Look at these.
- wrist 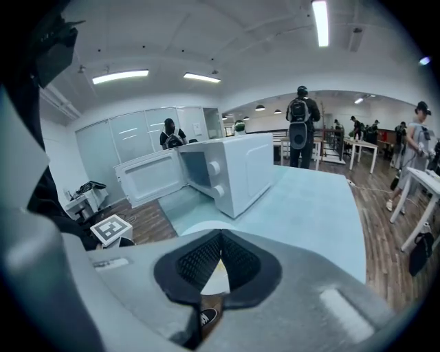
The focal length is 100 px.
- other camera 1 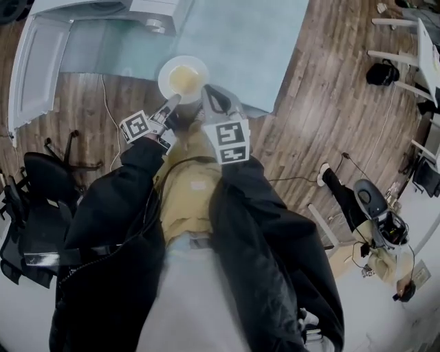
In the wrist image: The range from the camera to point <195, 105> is 3510 mm.
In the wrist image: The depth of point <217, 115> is 4420 mm.
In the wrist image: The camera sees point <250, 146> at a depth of 308 mm.
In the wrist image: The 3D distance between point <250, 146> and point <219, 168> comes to 125 mm.
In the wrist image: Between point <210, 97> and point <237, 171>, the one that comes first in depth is point <237, 171>.
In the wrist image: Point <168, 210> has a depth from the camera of 443 mm.
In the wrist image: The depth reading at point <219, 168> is 277 mm.
